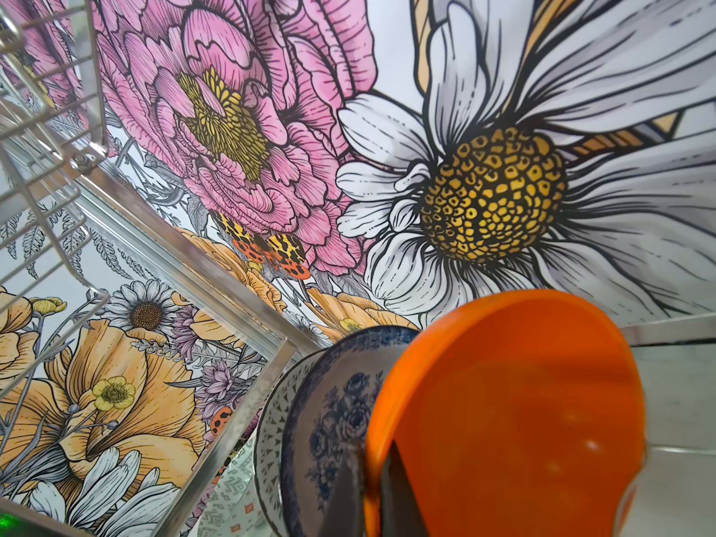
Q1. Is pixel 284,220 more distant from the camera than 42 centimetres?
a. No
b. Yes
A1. a

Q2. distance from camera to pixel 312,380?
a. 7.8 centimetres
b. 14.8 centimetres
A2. b

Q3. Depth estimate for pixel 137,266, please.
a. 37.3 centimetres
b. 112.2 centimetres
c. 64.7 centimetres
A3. c

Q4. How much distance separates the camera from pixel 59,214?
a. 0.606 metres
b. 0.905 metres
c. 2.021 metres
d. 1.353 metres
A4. a

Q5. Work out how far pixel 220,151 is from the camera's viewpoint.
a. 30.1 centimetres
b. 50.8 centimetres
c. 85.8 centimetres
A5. a

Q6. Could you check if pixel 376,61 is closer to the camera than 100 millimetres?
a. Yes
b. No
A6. b

